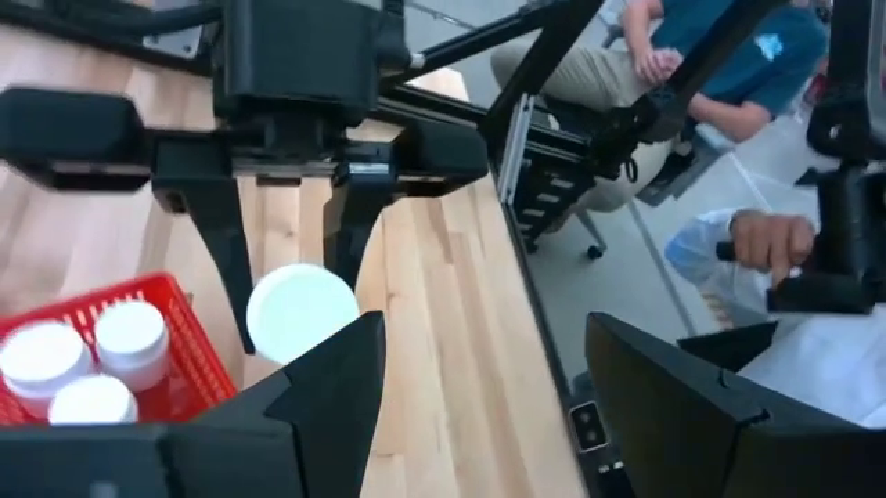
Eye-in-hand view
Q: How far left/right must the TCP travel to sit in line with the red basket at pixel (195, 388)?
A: In the left-right direction, the red basket is displaced from the claw by 0.199 meters left.
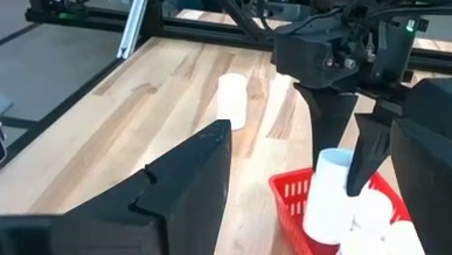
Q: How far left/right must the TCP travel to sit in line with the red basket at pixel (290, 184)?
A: In the left-right direction, the red basket is displaced from the claw by 0.005 meters left.
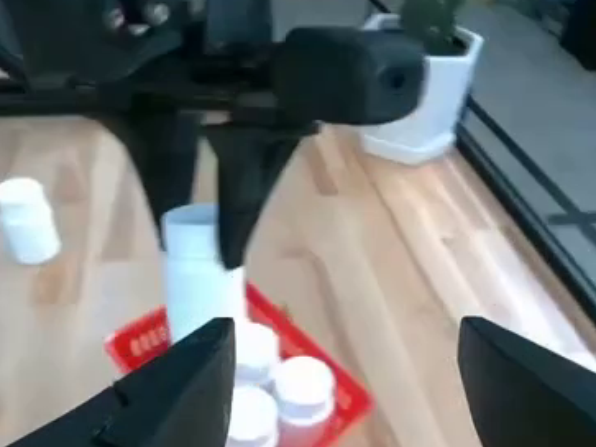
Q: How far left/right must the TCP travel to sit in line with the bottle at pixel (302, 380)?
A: In the left-right direction, the bottle at pixel (302, 380) is displaced from the claw by 0.015 meters left.
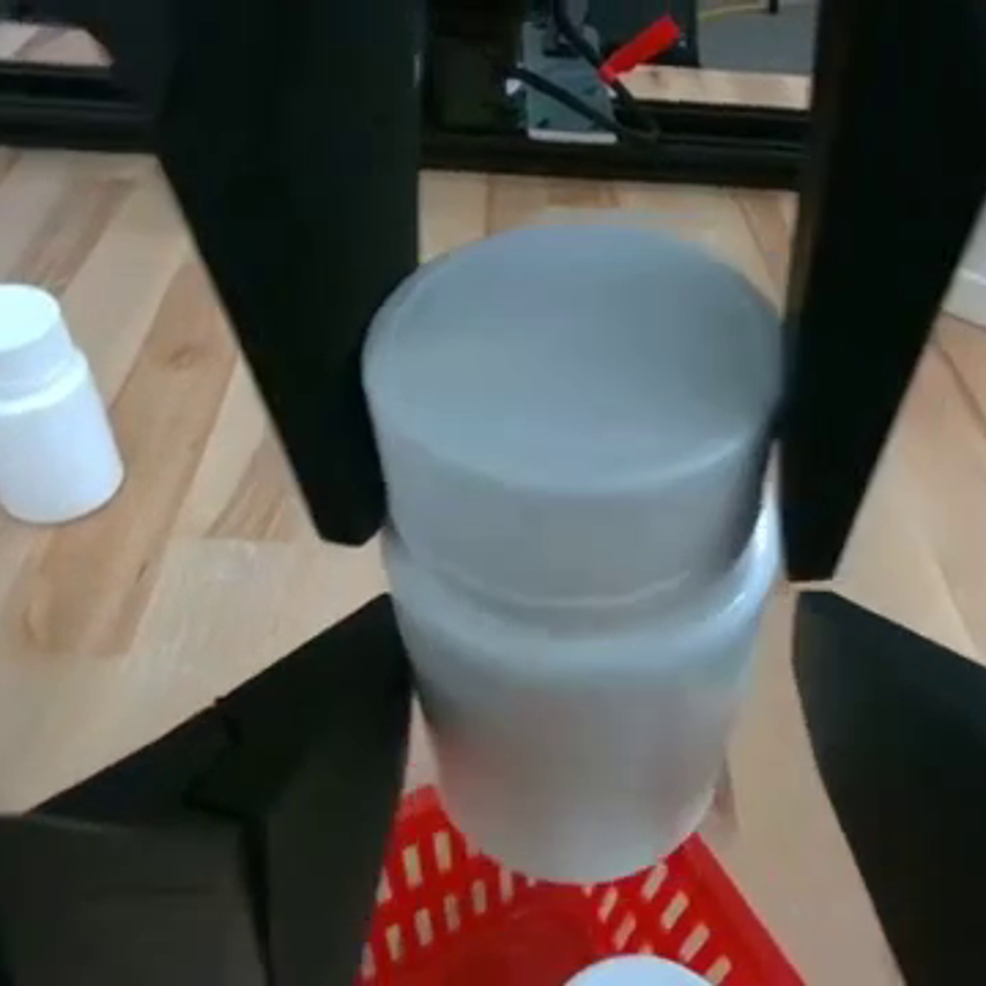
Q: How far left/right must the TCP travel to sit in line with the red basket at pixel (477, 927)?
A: In the left-right direction, the red basket is displaced from the claw by 0.026 meters left.
